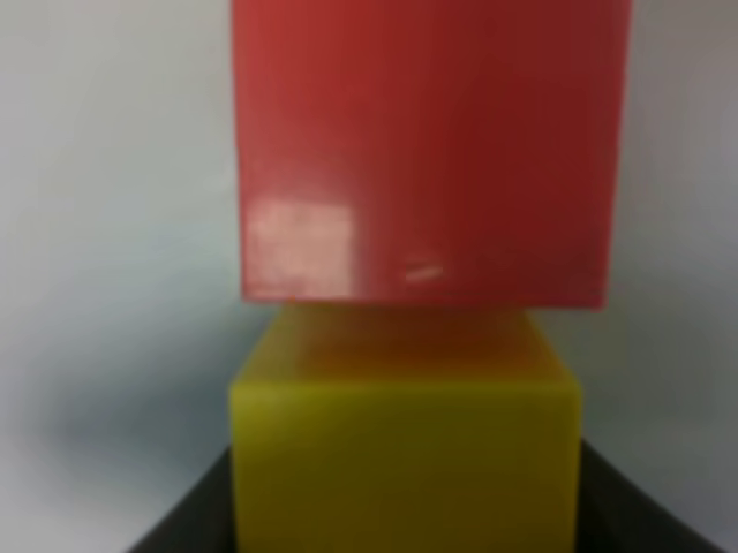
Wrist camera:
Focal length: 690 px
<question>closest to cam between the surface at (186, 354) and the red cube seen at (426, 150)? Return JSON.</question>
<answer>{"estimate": "red cube seen at (426, 150)"}</answer>
